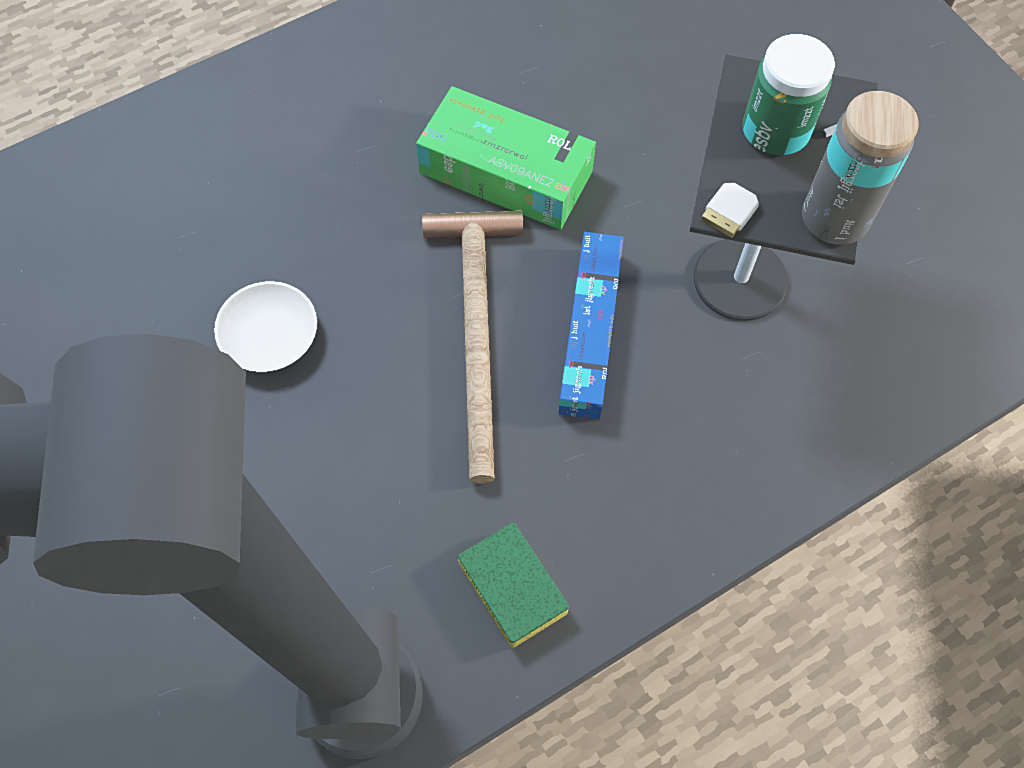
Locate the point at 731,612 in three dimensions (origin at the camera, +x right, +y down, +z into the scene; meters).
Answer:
(0.356, 0.370, 1.844)

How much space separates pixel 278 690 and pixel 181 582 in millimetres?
582

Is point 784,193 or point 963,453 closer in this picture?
point 784,193

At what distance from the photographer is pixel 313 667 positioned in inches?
30.59

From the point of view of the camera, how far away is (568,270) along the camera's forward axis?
125.3 cm

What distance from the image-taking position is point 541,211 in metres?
1.26

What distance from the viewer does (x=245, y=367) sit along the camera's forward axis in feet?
3.85

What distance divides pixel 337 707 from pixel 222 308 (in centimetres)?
47.8

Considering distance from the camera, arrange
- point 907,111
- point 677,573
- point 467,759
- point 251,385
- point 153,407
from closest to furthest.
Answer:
1. point 153,407
2. point 907,111
3. point 677,573
4. point 251,385
5. point 467,759

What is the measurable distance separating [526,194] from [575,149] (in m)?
0.07

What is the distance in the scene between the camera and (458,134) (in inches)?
49.59

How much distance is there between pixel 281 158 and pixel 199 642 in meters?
0.56

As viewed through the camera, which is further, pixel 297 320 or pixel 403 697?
pixel 297 320

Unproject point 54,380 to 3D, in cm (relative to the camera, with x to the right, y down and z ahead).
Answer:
(-20.4, -0.2, 50.8)

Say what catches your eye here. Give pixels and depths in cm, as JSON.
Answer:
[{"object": "hammer", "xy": [476, 321], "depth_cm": 119.6}, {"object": "box", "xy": [591, 326], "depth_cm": 118.0}]

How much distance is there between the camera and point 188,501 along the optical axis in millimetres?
472

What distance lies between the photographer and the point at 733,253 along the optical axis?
1254mm

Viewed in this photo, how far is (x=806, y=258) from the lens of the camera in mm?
1261
